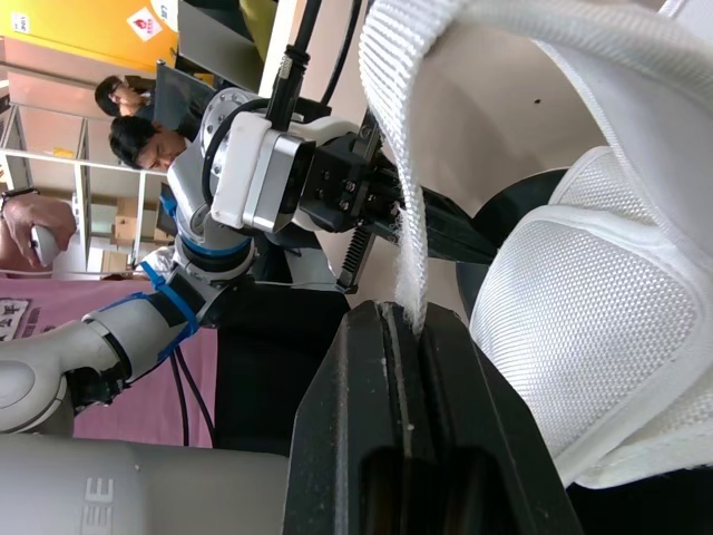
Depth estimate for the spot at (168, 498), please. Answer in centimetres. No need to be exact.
About 24 centimetres.
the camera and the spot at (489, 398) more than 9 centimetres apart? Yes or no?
no
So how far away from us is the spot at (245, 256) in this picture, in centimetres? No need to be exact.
About 36 centimetres from the camera.
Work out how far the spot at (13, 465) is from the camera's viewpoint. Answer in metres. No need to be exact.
Depth: 0.23 metres.
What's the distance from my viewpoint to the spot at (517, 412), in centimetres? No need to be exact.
Roughly 6 centimetres.
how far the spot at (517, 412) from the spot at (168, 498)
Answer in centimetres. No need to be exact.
It's about 24 centimetres.
